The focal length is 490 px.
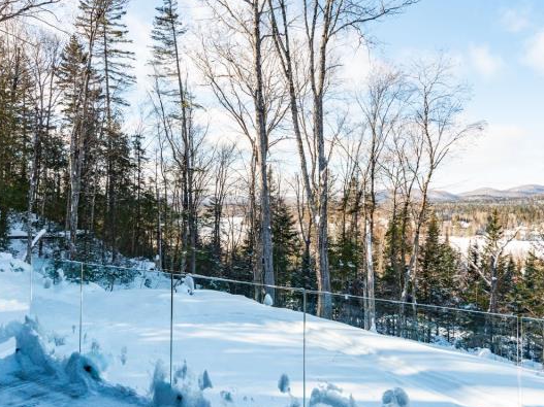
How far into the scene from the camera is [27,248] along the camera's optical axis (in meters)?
11.9

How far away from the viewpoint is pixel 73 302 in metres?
4.36

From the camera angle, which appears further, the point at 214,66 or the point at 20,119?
the point at 20,119

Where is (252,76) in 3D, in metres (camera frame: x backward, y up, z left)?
(-11.11, 2.84, 0.42)

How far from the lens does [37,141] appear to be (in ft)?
50.8

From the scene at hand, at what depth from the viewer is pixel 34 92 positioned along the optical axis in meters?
16.4

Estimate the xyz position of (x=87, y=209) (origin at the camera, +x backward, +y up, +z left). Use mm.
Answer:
(-17542, -248, 6558)

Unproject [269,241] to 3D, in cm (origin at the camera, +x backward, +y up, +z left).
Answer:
(-1031, -82, 3)

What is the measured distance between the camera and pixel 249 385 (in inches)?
121

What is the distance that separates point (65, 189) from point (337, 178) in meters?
9.88

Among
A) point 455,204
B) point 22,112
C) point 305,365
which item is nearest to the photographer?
point 305,365

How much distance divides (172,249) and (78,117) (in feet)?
22.4

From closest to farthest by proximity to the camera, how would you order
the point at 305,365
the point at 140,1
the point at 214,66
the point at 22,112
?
the point at 305,365 < the point at 214,66 < the point at 140,1 < the point at 22,112

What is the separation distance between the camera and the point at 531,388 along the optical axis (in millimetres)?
2131

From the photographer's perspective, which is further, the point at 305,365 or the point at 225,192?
the point at 225,192

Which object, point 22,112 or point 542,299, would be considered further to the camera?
point 542,299

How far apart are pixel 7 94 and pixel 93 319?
1432 centimetres

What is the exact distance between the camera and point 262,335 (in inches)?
142

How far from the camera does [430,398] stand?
96.7 inches

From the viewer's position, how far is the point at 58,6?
1101 centimetres

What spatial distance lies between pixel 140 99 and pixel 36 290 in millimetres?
13834

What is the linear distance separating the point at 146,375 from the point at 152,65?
1535 cm

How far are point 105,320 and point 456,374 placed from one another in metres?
2.89
